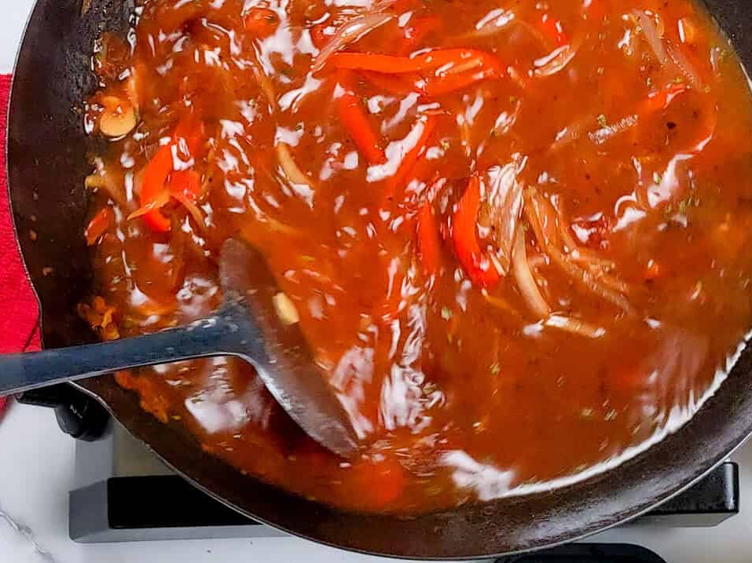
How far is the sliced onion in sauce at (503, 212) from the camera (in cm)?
43.7
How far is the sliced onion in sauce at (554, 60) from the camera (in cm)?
46.4
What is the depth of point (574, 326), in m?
0.44
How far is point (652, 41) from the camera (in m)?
0.48
